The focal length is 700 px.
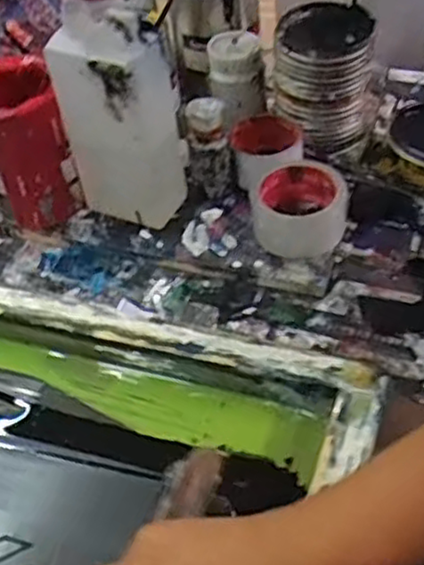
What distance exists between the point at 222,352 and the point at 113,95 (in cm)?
24.6

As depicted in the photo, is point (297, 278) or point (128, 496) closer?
point (128, 496)

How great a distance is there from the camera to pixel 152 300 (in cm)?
68.6

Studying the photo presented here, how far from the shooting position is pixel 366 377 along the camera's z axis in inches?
21.20

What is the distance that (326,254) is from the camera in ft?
2.232

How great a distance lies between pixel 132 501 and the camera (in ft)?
1.756

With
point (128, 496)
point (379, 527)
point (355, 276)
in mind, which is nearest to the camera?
point (379, 527)

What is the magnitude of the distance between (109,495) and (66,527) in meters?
0.037

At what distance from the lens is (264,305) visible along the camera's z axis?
0.661 m

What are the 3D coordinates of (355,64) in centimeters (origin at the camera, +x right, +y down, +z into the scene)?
(15.0, -22.8, 71.0)

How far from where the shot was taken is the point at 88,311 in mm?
621

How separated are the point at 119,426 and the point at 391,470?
0.261m

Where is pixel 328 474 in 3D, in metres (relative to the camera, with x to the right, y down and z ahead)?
(0.082, 0.135, 0.496)

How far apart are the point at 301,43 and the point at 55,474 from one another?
46.4 cm

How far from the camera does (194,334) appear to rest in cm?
58.8

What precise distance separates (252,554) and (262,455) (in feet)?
0.518

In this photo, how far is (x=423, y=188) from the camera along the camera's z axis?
0.725 m

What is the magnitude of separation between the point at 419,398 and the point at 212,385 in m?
0.174

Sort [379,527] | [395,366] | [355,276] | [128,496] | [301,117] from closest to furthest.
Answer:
[379,527], [128,496], [395,366], [355,276], [301,117]

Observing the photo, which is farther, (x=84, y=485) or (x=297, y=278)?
(x=297, y=278)

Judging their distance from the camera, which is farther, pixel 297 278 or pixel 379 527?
pixel 297 278

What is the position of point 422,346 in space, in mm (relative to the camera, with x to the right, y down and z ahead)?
(187, 57, 613)

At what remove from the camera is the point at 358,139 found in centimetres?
75.5
